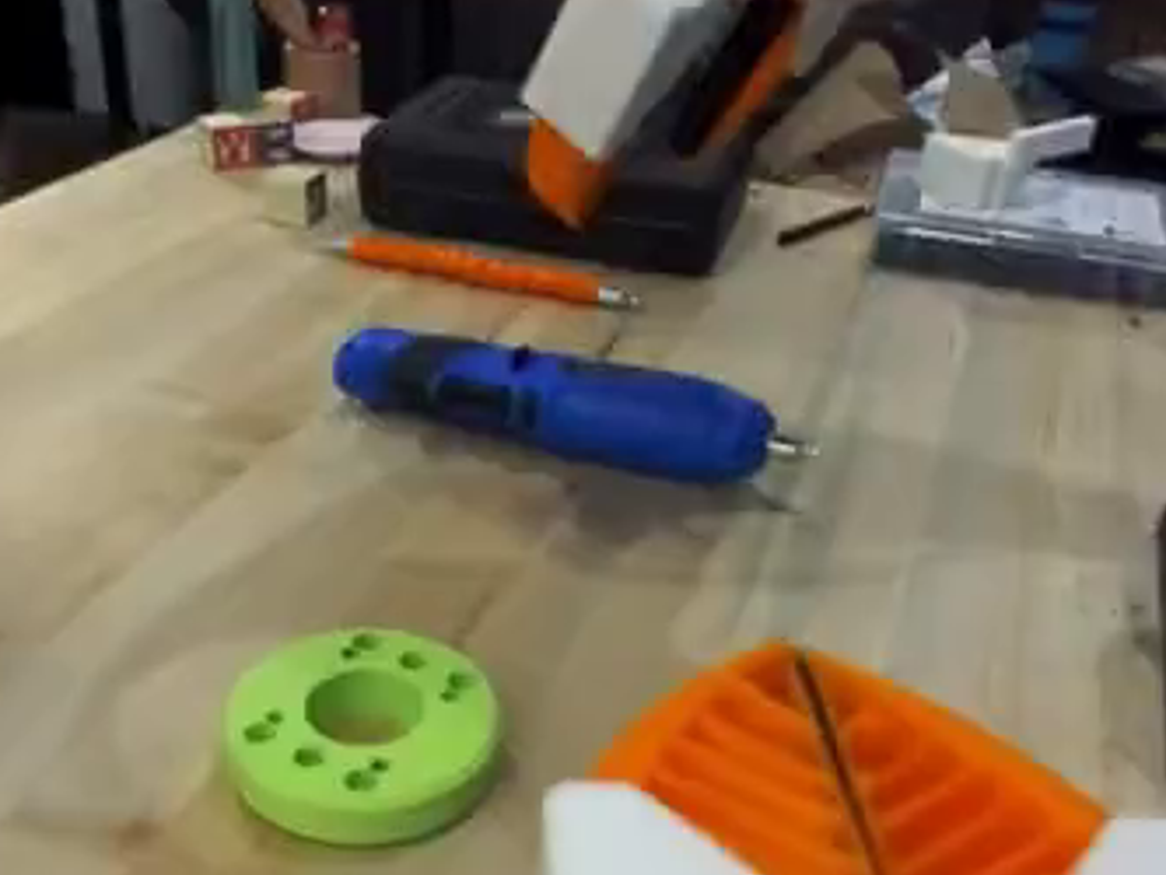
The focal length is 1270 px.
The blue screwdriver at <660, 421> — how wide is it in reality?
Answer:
It measures about 2 inches.
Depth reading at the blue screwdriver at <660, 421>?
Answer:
22 inches.
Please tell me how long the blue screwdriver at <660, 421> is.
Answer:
Best guess, 9 inches.
